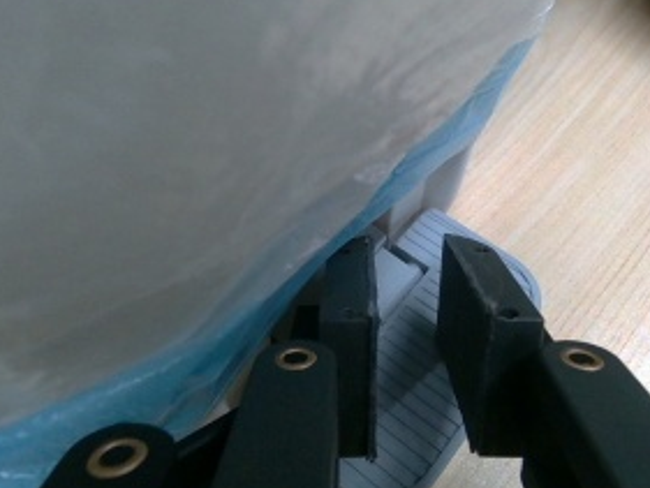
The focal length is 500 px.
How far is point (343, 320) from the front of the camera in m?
0.072

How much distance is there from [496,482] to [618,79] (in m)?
0.157

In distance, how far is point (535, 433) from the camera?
0.205 ft

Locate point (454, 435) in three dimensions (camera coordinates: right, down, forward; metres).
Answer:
(0.028, 0.042, 0.108)

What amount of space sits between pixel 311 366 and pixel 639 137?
15.6 centimetres

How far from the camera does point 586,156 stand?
6.26 inches

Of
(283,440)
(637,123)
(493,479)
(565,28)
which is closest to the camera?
(283,440)

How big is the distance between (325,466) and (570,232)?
0.119 meters

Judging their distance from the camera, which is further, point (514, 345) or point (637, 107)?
point (637, 107)

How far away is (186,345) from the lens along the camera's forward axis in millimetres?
86

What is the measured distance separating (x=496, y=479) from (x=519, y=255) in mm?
61

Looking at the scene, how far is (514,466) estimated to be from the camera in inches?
4.08

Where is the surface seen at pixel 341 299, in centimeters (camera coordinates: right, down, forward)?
(0.3, 0.9, 7.8)

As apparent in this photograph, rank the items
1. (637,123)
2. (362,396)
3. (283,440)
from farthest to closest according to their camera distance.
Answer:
(637,123) → (362,396) → (283,440)

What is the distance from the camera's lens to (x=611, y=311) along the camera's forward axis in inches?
4.90

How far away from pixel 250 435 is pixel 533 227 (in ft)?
0.380

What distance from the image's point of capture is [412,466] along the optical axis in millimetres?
105

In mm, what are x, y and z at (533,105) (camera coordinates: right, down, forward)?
(75, -50, 176)

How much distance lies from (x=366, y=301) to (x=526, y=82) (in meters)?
0.146

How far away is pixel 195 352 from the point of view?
8.7 centimetres

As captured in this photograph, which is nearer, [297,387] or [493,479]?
[297,387]

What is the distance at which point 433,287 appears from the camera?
4.40 inches

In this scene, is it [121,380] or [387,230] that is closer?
[121,380]
